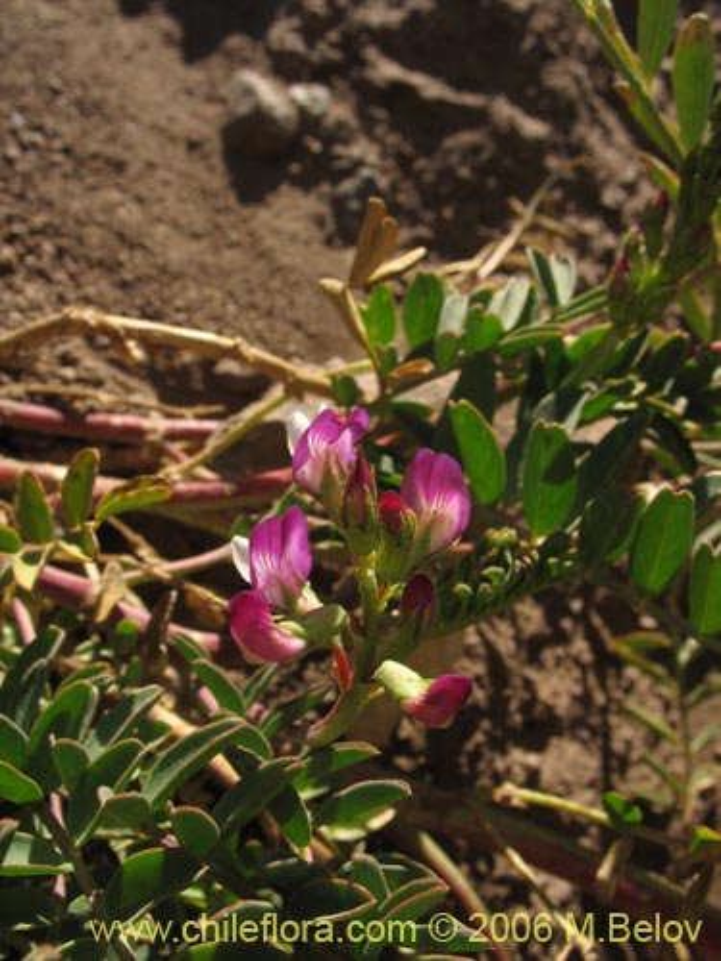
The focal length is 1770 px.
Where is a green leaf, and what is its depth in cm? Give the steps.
Position in the image: (693, 77)
Endpoints: (691, 148), (696, 14)
Apparent span = √((696 - 691)² + (148 - 14)²) = 134 px
True span ≈ 1.9 cm
Depth = focal length × true span / apparent span = 1770 × 1.9 / 134 = 25.1 cm
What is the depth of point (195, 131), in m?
0.338
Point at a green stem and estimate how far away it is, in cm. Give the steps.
Position in the image: (575, 812)
Endpoints: (498, 788), (683, 846)
Apparent span = √((683 - 498)² + (846 - 788)²) = 194 px
True span ≈ 3.0 cm
Depth = focal length × true span / apparent span = 1770 × 3.0 / 194 = 27.4 cm
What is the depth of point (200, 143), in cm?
33.7
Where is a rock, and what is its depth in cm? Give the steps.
Position in the image: (260, 116)
Endpoints: (247, 70), (272, 156)
Apparent span = √((272 - 247)² + (156 - 70)²) = 90 px
True span ≈ 1.7 cm
Depth = focal length × true span / apparent span = 1770 × 1.7 / 90 = 33.4 cm
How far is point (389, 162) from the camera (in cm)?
34.3
